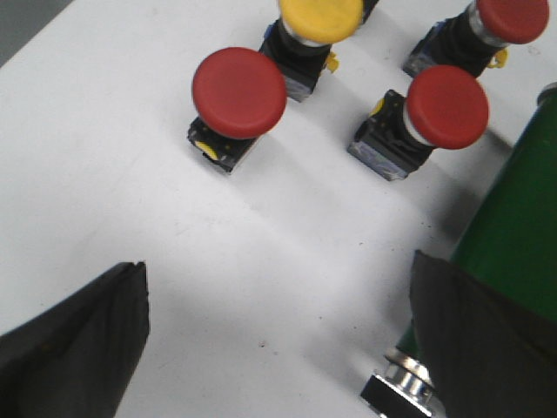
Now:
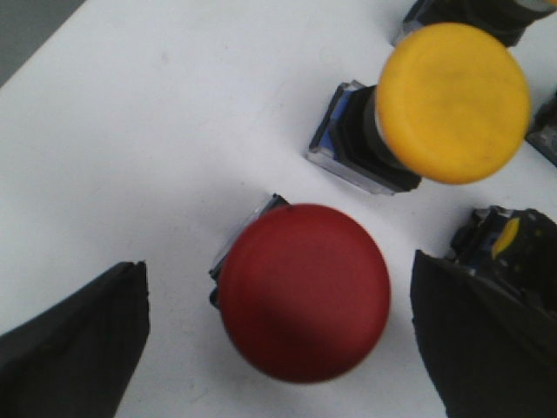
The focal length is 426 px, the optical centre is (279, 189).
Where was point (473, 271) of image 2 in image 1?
[361, 138]
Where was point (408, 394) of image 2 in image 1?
[328, 237]
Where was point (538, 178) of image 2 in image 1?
hidden
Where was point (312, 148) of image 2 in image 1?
hidden
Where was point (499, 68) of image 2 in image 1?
out of view
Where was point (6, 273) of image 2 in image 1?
[45, 146]
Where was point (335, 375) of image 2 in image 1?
[253, 135]
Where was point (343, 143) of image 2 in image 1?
[270, 50]
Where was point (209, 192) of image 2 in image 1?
[185, 98]
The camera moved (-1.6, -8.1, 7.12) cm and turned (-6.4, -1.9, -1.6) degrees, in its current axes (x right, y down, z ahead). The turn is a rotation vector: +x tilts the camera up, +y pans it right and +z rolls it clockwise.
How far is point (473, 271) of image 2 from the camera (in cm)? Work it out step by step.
Same point in image 1: (361, 138)
Lens distortion: small
Corrected for the turn = (361, 138) rotated by (6.4, 1.9, 1.6) degrees = (380, 91)
Shift in y = 91 - 271 = -180 px
Pixels from centre = 91 - 189 = -98 px
Depth = (focal length * move down - pixels from centre * move ahead) / shift = (426 * (-8.1) - (-98) * 7.12) / (-180) = (-3450.6 - (-697.76)) / (-180) = -2752.84 / (-180) = 15.3 cm
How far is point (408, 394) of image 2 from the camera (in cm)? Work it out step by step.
Same point in image 1: (328, 237)
Lens distortion: small
Corrected for the turn = (328, 237) rotated by (6.4, 1.9, 1.6) degrees = (341, 191)
Shift in y = 191 - 394 = -203 px
Pixels from centre = 191 - 189 = 2 px
Depth = (focal length * move down - pixels from centre * move ahead) / shift = (426 * (-8.1) - 2 * 7.12) / (-203) = (-3450.6 - 14.24) / (-203) = -3464.84 / (-203) = 17.1 cm
